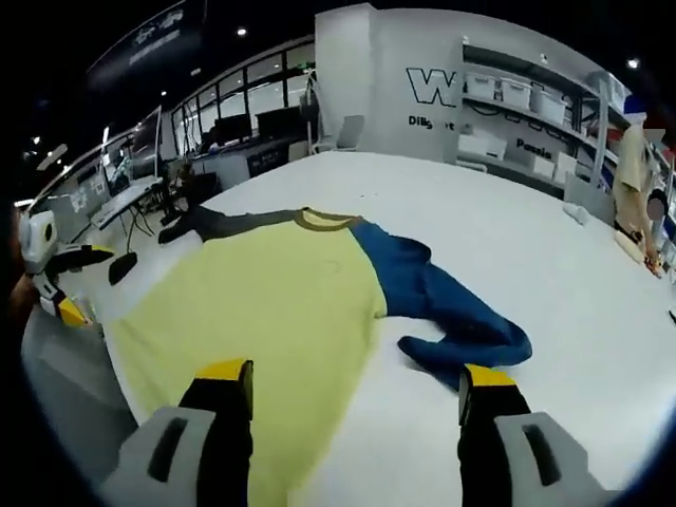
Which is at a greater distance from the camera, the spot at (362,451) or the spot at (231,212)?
the spot at (231,212)
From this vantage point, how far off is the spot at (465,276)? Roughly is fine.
~0.28 meters
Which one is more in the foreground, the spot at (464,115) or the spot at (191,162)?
the spot at (464,115)
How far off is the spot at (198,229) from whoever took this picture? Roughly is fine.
~0.42 meters
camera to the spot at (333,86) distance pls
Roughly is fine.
~1.90 meters
